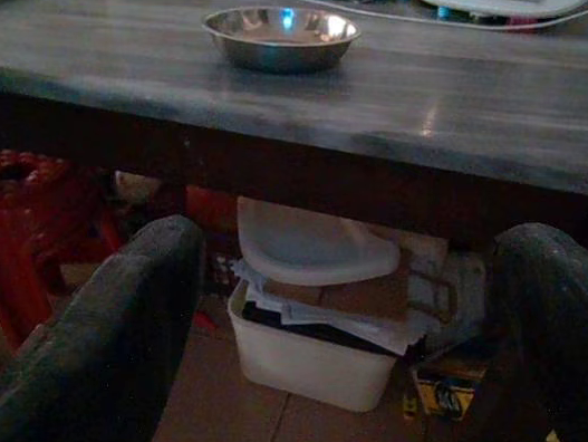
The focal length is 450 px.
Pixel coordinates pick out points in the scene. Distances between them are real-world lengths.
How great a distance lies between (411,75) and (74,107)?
279mm

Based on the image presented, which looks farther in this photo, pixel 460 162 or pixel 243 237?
pixel 243 237

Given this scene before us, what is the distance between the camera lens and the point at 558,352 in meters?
0.075

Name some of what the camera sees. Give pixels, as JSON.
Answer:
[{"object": "bowl", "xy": [282, 37]}]

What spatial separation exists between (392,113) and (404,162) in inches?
1.47

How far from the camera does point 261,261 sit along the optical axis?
783 millimetres

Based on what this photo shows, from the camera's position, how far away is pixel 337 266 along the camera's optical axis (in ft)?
2.531

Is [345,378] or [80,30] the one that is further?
[345,378]

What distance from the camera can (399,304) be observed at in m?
0.749

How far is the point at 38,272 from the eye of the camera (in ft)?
2.225

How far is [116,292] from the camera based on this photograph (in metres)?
0.069

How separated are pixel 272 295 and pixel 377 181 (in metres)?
0.470

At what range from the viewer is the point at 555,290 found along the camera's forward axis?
0.076 meters

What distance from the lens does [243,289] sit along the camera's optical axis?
0.833 metres

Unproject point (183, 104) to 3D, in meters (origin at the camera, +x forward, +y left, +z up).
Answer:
(0.316, 0.076, 0.081)

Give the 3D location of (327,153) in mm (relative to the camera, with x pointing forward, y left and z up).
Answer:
(313, -24, 47)

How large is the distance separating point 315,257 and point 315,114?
19.83 inches

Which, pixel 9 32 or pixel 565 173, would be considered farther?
pixel 9 32
